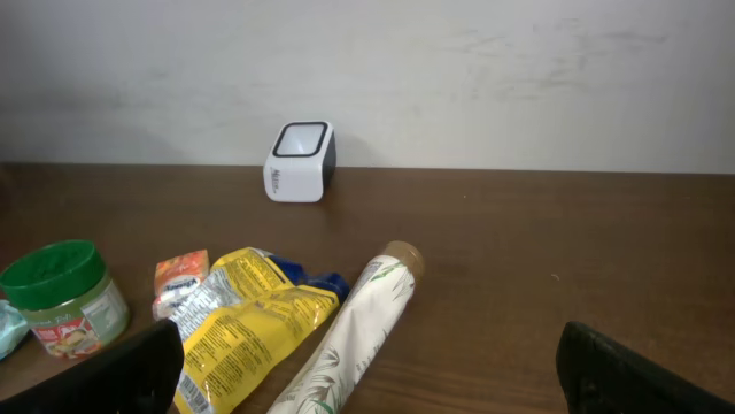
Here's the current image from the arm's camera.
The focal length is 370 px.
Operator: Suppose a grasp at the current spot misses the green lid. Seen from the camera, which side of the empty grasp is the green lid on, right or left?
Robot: left
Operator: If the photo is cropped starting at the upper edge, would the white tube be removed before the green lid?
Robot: no
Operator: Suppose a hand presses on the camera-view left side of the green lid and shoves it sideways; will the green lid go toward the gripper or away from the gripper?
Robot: toward the gripper
